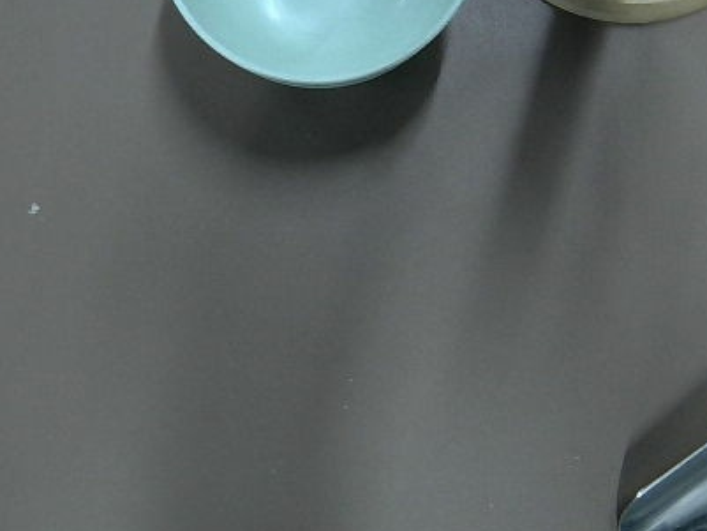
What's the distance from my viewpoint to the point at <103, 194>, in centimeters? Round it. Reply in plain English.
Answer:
The estimated depth of the point at <103, 194> from the camera is 38 cm.
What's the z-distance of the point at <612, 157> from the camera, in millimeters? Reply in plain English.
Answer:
The point at <612, 157> lies at roughly 382 mm from the camera.
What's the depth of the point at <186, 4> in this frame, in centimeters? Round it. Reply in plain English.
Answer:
The camera is separated from the point at <186, 4> by 33 cm.
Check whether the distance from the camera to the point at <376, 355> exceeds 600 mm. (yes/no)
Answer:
no
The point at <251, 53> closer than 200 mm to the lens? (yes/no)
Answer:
no
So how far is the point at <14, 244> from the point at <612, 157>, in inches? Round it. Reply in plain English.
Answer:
The vector from the point at <14, 244> to the point at <612, 157> has a length of 11 in.
